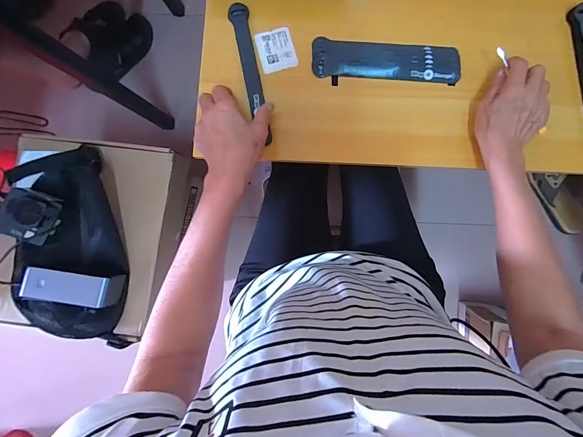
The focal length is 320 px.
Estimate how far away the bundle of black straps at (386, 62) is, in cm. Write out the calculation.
Endpoints: (311, 60), (460, 71)
True size ≈ 20.5 cm
Apparent size = √((460 - 311)² + (71 - 60)²) = 149 px
Depth = focal length · true size / apparent size = 320 · 20.5 / 149 = 44.0 cm
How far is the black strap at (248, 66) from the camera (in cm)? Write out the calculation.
Endpoints: (235, 2), (257, 111)
True size ≈ 15.0 cm
Apparent size = √((257 - 235)² + (111 - 2)²) = 111 px
Depth = focal length · true size / apparent size = 320 · 15.0 / 111 = 43.2 cm
